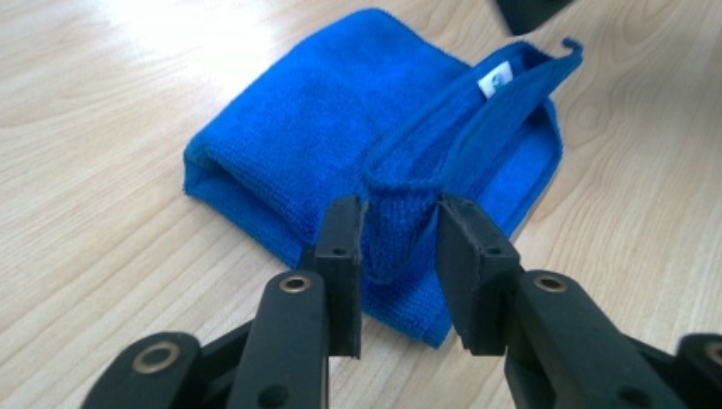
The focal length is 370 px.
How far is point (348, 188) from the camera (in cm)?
13.3
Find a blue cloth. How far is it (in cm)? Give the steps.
Location: (366, 120)
Edges: (285, 56), (524, 215)
Size in pixels = √((524 - 285)² + (215 - 56)²) = 287 px
Real size ≈ 13.0 cm
Depth = focal length · real size / size in pixels = 370 · 13.0 / 287 = 16.8 cm
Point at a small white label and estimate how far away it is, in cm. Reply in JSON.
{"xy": [499, 75], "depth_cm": 16.9}
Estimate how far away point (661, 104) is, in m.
0.217
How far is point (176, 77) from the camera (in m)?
0.212
